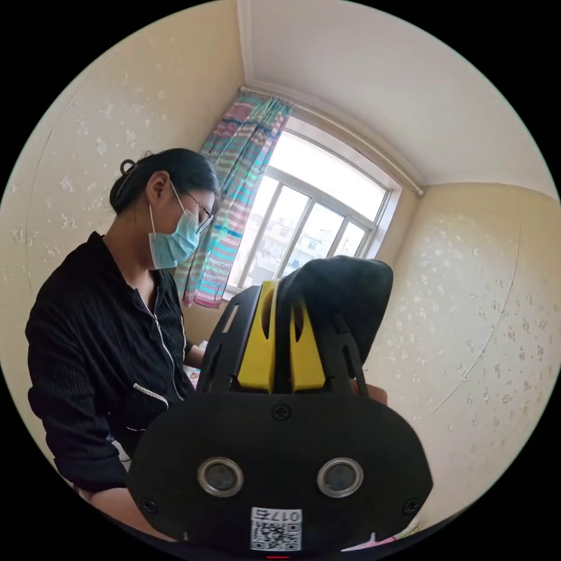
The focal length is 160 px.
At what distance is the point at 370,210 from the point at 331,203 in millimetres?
769

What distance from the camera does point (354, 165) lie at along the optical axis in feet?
6.56

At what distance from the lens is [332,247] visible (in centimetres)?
242.7

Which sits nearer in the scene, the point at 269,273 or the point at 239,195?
the point at 239,195

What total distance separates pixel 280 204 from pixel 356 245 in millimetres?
1386

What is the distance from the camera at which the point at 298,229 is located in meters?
2.28

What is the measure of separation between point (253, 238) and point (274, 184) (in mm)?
814

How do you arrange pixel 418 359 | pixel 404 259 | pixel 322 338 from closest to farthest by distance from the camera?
pixel 322 338
pixel 418 359
pixel 404 259

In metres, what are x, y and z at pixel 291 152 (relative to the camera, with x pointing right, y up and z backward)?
(0.210, 1.911, -1.901)

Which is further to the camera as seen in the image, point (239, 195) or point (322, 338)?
point (239, 195)

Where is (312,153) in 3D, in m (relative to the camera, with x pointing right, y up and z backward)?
(0.535, 1.962, -1.934)

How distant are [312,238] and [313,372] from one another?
247.8 cm

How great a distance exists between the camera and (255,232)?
2.22 metres

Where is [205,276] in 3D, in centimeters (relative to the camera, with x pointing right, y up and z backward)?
(-92.7, 13.0, -204.7)

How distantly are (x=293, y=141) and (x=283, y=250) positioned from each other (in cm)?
168.4

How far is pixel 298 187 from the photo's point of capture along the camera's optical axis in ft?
6.79

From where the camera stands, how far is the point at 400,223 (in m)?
2.09

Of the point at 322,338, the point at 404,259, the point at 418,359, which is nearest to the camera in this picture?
the point at 322,338

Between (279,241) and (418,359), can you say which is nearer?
(418,359)

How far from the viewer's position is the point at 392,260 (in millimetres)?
2266

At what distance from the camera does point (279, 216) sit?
7.228 ft

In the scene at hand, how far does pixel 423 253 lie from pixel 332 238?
4.573ft

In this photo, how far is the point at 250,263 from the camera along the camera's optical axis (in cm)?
236.8
